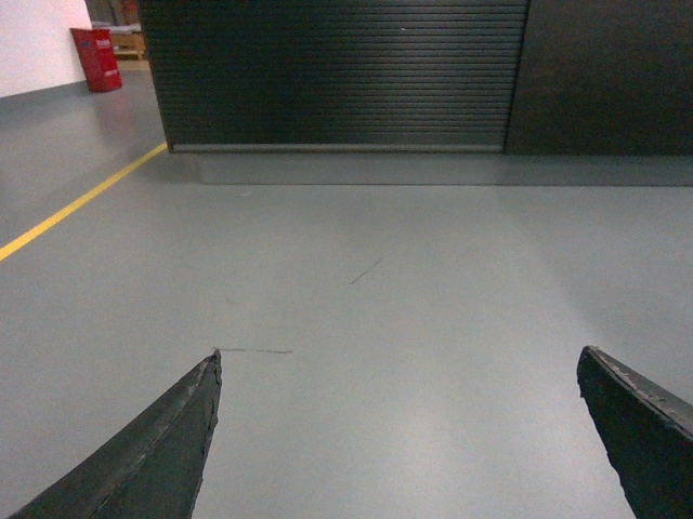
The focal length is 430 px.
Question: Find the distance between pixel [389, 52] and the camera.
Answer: Depth: 61.2 in.

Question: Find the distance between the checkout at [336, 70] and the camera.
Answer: Depth: 62.7 in.

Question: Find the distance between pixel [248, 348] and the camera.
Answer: Depth: 39.0 in.

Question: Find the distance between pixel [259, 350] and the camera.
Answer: Depth: 38.9 in.

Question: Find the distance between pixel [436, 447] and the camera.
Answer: Depth: 30.5 in.

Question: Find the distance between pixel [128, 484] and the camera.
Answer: Depth: 2.6 in.

